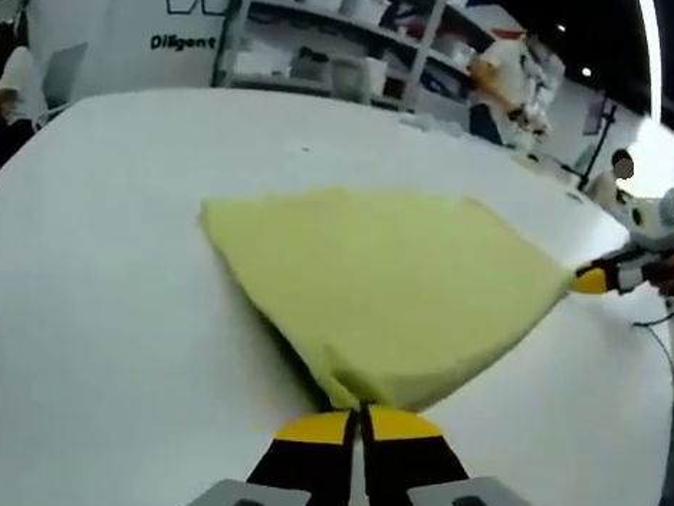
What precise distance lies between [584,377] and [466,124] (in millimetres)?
1577

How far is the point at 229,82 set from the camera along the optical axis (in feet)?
5.30

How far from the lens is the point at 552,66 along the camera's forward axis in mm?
3220

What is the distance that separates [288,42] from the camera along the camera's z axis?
213.6cm

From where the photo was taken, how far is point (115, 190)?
0.768 ft

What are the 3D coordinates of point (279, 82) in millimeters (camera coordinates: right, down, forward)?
(-396, -1142, 1798)

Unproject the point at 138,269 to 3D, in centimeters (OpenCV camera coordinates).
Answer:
(-13.0, 0.9, 16.9)

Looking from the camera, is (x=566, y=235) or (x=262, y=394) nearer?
(x=262, y=394)

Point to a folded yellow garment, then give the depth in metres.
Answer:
(384, 292), 0.195 metres

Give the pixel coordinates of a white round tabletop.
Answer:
[89,283]

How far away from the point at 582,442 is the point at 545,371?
0.07m

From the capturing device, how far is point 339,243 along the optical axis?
0.23 meters

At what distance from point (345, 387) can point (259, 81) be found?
2.04m

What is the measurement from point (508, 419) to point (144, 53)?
8.739ft

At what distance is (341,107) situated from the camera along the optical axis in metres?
0.88

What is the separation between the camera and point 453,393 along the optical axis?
15.0 cm

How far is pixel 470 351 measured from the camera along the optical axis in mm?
173

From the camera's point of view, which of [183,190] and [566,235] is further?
[566,235]

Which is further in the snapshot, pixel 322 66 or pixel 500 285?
pixel 322 66
